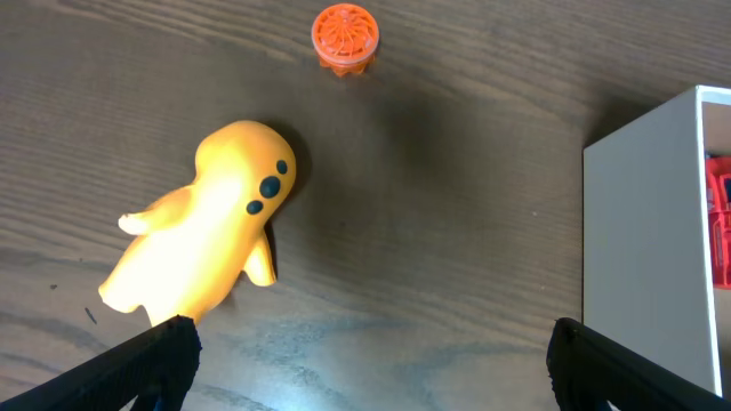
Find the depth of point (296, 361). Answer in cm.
25.5 cm.

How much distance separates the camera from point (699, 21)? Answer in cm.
Its depth is about 33.4 cm.

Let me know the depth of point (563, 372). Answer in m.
About 0.087 m from the camera.

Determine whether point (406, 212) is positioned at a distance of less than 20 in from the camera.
Yes.

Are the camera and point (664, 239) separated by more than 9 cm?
Yes.

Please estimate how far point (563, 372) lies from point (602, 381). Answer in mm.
They're about 15 mm apart.

